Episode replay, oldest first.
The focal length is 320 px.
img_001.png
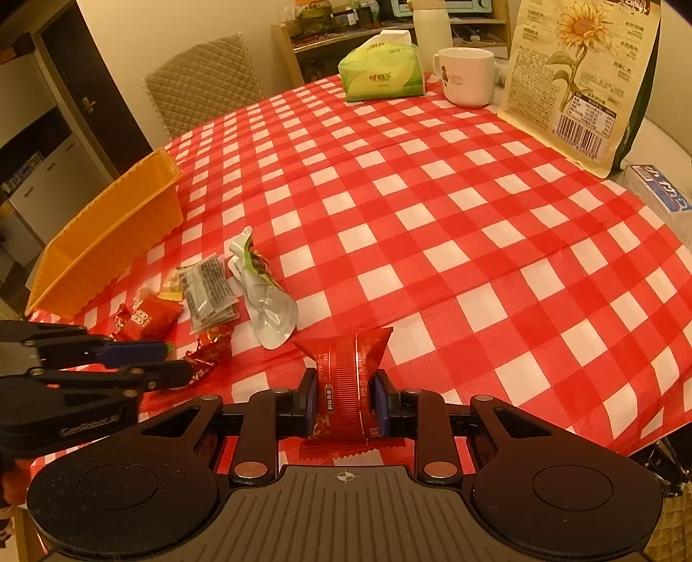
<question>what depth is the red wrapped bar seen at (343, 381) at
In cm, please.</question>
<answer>12.4 centimetres</answer>
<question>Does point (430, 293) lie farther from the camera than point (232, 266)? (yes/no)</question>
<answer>No</answer>
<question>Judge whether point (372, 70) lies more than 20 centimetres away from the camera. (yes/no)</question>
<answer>Yes</answer>
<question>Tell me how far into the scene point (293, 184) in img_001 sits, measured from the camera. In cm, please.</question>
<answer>34.9 centimetres</answer>
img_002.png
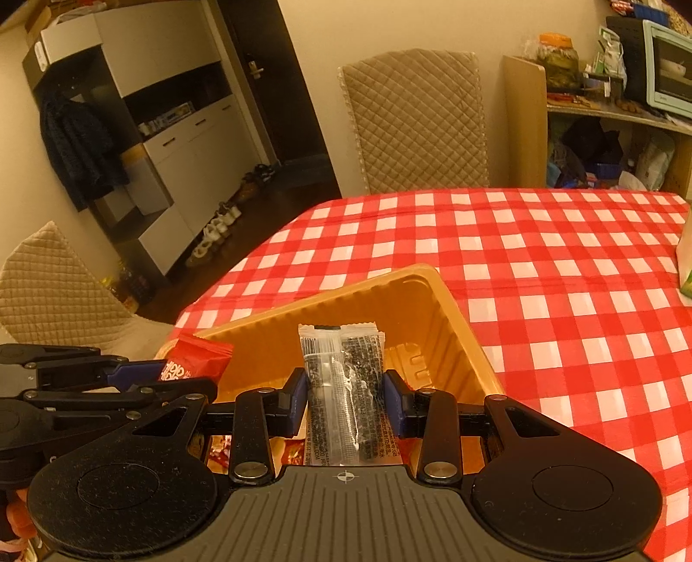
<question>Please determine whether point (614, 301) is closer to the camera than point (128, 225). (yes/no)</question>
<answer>Yes</answer>
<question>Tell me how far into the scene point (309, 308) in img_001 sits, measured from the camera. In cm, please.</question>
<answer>24.4 centimetres</answer>
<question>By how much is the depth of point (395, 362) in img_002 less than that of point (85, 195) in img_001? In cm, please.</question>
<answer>182.1 centimetres</answer>
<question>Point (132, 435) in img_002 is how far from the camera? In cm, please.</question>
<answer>6.2 centimetres</answer>
